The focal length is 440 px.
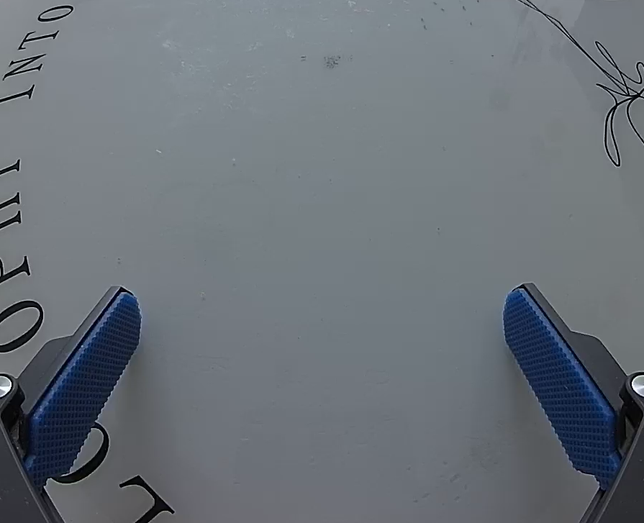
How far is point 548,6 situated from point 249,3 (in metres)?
0.152

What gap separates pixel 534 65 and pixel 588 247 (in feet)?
0.279

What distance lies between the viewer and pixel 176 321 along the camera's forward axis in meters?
0.115

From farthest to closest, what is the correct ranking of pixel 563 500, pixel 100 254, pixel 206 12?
pixel 206 12 > pixel 100 254 > pixel 563 500

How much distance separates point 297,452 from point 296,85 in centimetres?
12.1

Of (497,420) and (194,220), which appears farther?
(194,220)

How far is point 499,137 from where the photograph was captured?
5.57 inches

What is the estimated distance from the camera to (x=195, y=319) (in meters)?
0.116

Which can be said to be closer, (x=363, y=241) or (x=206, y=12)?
(x=363, y=241)

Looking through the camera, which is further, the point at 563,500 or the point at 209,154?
the point at 209,154

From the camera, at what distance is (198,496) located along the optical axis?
0.096 m

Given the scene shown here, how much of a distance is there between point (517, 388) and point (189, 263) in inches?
3.78

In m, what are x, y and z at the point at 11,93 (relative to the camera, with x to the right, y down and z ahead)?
(-0.139, -0.068, 0.152)

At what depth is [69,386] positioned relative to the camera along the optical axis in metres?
0.076

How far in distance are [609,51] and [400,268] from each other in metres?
0.160

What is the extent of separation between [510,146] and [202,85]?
11.4 centimetres

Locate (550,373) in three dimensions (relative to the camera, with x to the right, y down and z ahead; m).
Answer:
(0.049, 0.026, 0.087)

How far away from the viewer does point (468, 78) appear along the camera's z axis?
153 millimetres

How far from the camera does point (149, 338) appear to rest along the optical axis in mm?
113

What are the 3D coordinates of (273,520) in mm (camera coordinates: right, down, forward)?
(-11, 64, 94)

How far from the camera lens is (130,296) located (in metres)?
0.107

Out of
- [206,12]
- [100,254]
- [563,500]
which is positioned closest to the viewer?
[563,500]

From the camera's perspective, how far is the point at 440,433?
10.4 cm
